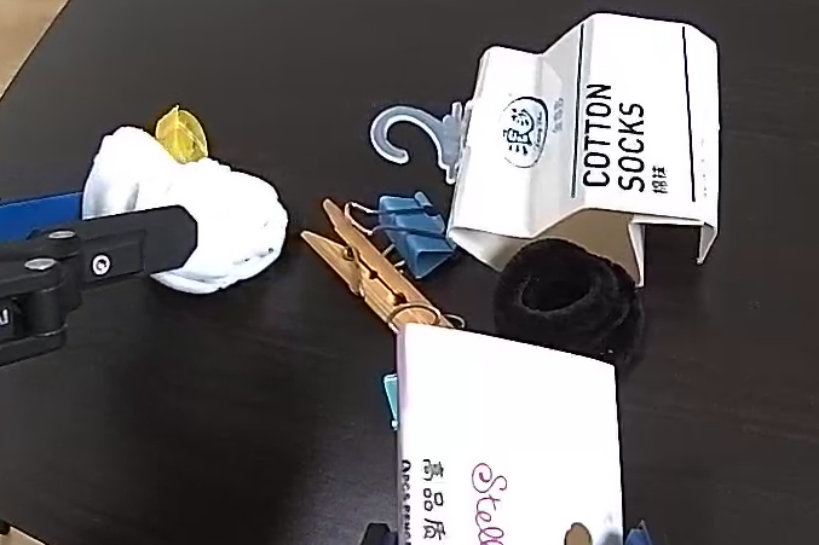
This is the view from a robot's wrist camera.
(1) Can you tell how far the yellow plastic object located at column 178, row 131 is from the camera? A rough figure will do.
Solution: ~24 cm
